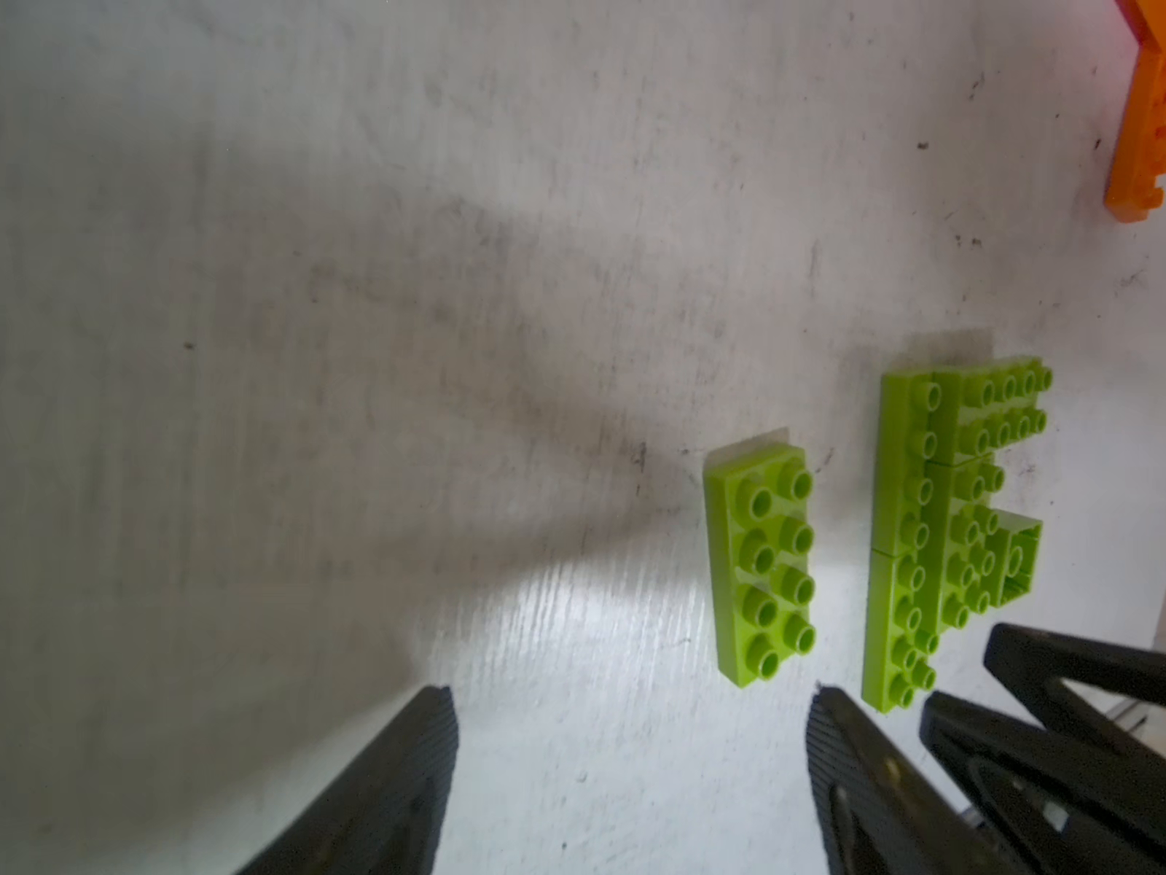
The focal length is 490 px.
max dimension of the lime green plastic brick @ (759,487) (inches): 2.5
